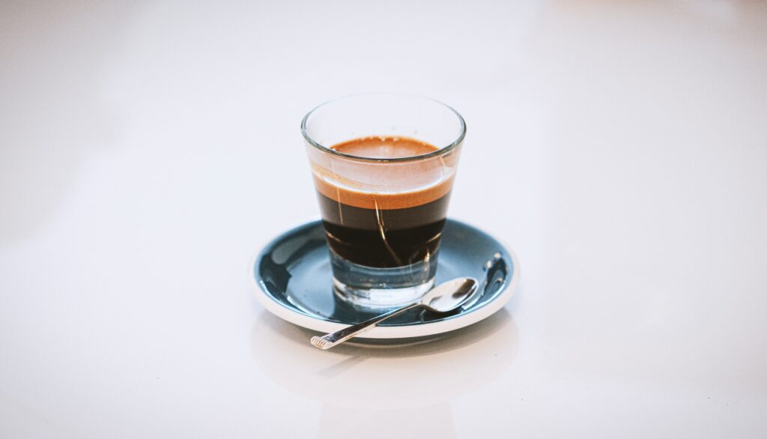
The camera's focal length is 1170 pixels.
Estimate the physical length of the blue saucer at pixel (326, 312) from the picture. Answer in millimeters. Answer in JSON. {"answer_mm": 117}
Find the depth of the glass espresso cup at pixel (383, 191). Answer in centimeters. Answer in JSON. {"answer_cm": 49.6}
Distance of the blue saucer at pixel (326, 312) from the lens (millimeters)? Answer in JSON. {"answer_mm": 512}
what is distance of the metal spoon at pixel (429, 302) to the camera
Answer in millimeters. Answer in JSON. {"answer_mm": 508}
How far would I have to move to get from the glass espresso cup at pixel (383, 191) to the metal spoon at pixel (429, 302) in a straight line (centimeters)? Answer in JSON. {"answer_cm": 5.3}
